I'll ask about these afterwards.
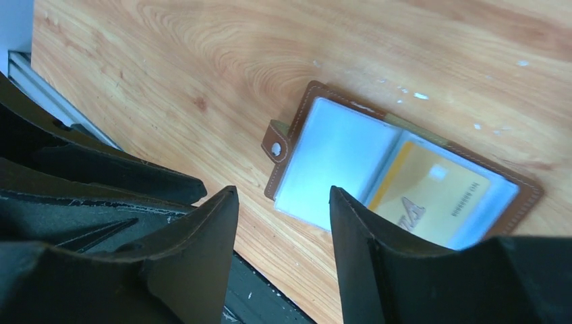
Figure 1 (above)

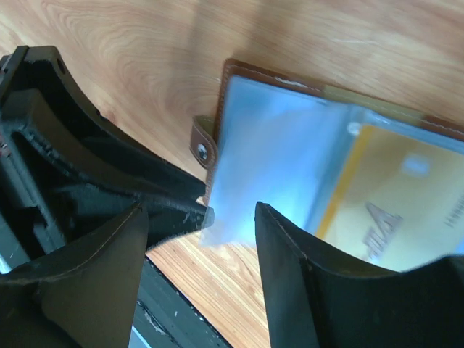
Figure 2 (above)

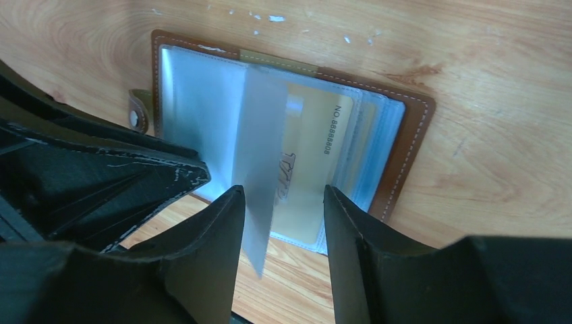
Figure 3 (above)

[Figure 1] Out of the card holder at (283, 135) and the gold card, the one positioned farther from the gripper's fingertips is the gold card.
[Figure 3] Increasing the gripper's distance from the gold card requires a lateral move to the left.
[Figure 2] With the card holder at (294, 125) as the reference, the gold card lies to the right in the picture.
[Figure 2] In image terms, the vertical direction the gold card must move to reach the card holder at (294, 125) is up.
